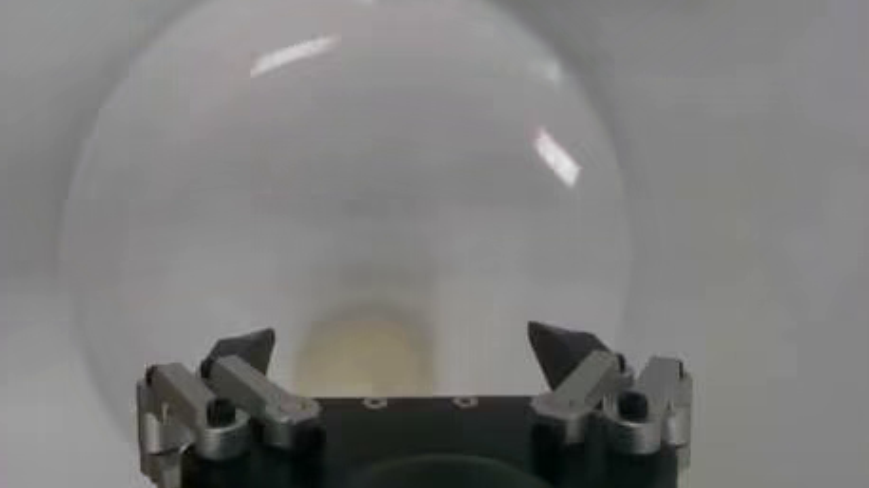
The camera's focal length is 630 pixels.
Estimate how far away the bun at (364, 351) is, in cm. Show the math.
Actual span: about 7.8 cm
Endpoints: (298, 351), (431, 351)
Span in pixels = 431 - 298 = 133 px
Depth = focal length * actual span / span in pixels = 630 * 7.8 / 133 = 36.9 cm
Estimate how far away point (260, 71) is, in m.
0.342
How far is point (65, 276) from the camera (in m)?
0.316
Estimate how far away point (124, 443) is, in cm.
33.5
